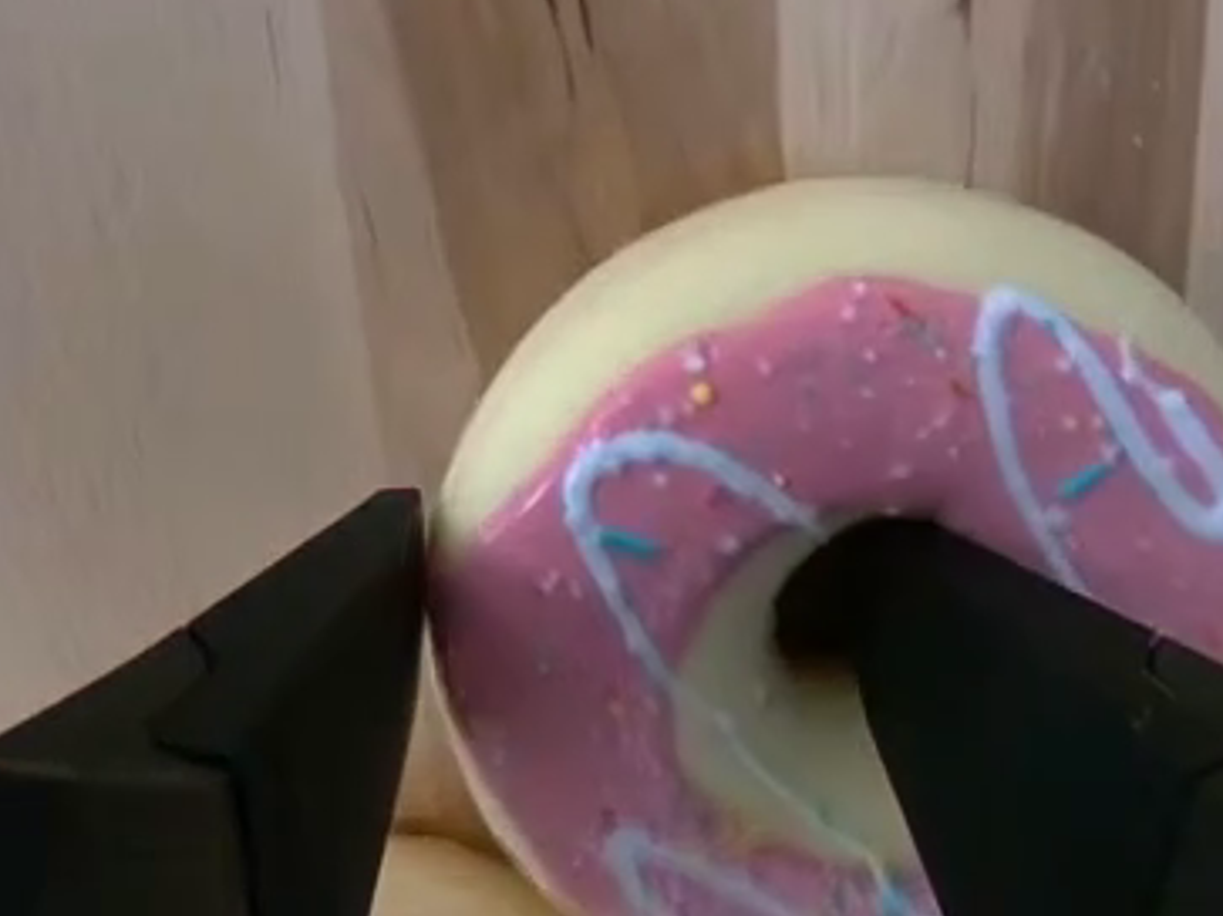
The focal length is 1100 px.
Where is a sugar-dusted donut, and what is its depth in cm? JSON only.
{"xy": [864, 345], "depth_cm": 8.9}
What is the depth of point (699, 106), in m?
0.12
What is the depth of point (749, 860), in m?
0.10
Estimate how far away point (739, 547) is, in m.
0.09
